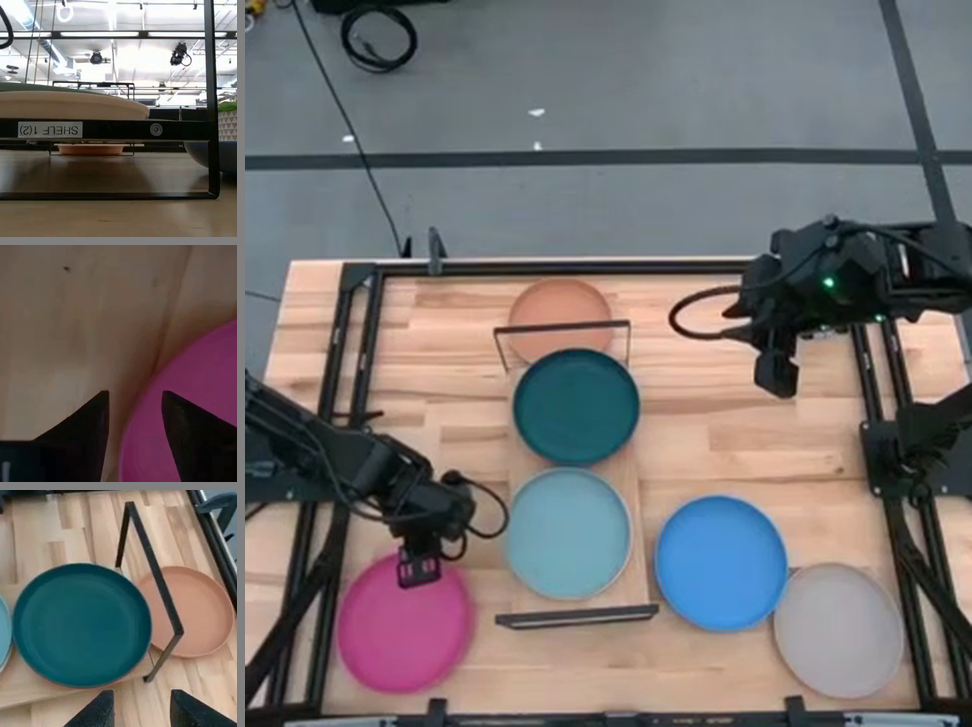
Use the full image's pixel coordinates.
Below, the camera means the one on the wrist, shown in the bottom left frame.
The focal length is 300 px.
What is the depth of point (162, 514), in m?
0.652
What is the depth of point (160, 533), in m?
0.628
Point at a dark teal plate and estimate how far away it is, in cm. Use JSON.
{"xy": [83, 623], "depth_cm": 42.8}
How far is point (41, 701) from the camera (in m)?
0.456
